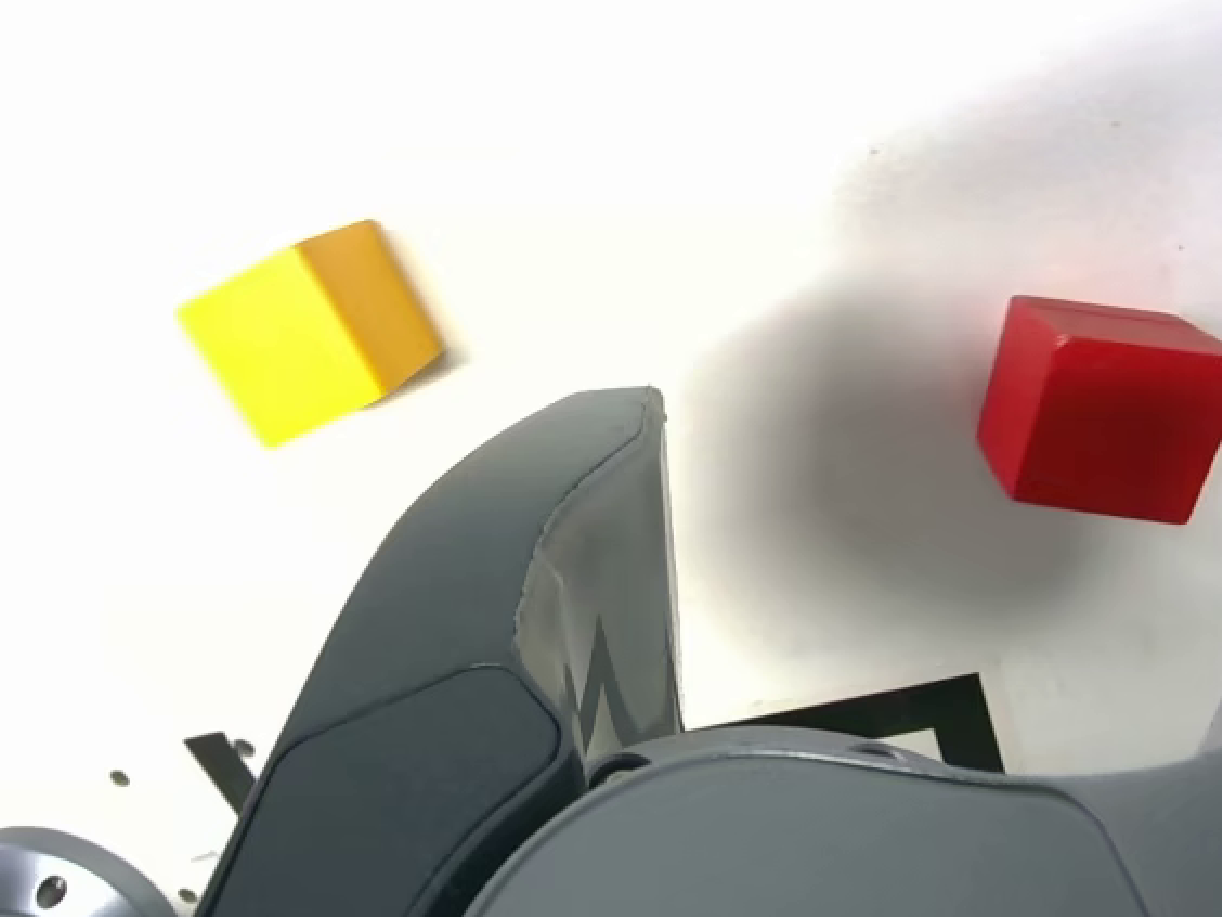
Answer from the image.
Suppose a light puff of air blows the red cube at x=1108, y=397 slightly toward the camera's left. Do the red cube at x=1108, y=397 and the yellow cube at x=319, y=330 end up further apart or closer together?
closer together
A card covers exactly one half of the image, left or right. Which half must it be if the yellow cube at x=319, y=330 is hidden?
left
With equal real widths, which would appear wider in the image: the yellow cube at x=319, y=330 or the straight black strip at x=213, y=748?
the yellow cube
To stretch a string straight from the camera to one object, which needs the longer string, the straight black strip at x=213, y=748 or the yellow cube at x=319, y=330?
the straight black strip
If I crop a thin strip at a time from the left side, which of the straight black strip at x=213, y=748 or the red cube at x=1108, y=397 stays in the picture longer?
the red cube
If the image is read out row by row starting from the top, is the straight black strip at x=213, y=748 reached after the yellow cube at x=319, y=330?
yes
